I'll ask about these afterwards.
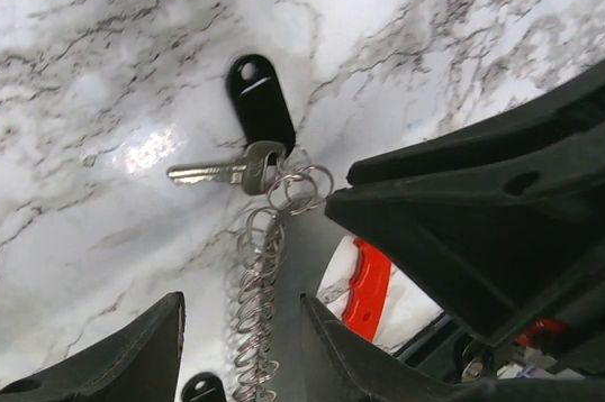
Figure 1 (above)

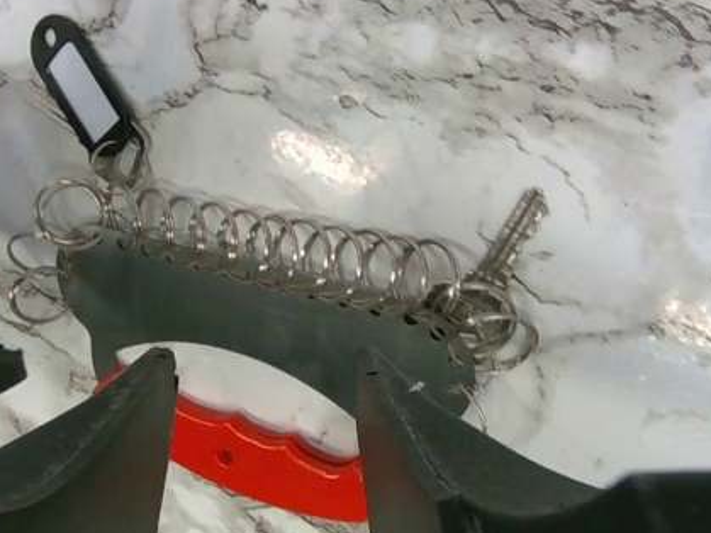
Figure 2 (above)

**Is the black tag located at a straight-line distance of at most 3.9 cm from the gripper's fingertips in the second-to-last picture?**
no

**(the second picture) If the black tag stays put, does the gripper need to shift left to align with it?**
yes

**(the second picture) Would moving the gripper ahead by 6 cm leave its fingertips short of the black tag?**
yes

